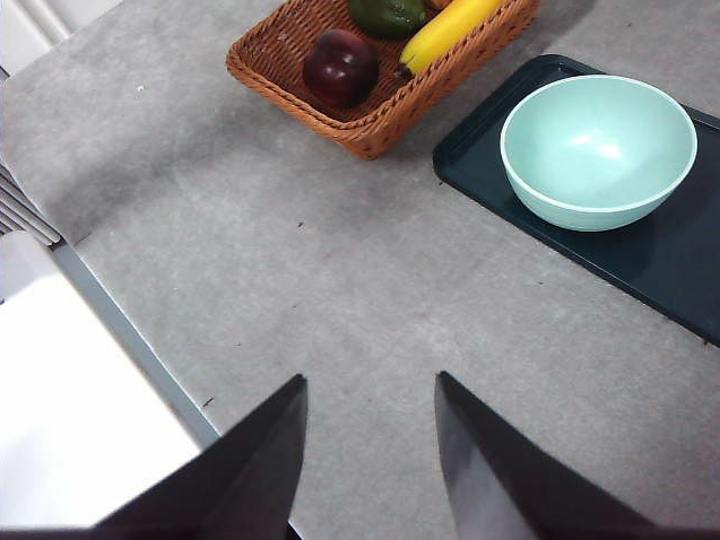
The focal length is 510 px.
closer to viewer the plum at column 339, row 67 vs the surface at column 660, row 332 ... The surface at column 660, row 332
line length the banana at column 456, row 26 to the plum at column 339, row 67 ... 4.1in
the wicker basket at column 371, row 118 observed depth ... 15.0in
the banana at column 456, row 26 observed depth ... 16.8in
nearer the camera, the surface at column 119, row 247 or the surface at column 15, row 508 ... The surface at column 15, row 508
